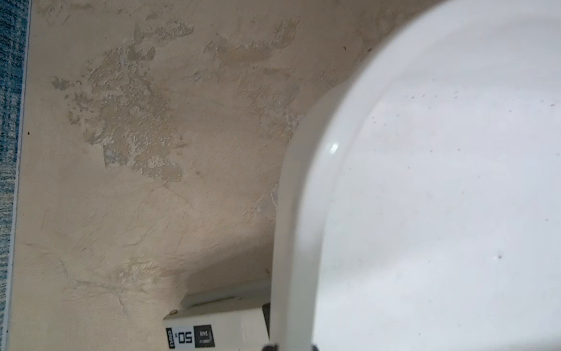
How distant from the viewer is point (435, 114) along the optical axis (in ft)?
0.409

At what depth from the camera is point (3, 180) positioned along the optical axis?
0.341 meters

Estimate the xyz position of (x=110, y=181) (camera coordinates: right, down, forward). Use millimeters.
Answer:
(-140, 5, 274)

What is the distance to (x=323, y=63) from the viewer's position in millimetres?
231

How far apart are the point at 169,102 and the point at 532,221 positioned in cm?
24.8

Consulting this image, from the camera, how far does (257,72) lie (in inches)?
9.58

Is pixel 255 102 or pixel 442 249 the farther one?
pixel 255 102

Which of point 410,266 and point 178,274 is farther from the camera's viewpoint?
point 178,274

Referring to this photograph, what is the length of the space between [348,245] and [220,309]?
0.117m

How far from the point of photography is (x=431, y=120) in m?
0.125

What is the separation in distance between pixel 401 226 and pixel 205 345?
145mm

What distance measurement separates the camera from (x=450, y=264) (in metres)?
0.140

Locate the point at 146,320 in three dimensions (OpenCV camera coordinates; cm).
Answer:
(-10.6, 10.9, 26.1)

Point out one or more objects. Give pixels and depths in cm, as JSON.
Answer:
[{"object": "storage box", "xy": [470, 198], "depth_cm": 13.7}]

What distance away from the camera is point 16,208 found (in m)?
0.305

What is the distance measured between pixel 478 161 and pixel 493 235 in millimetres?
35

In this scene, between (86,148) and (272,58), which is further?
(86,148)
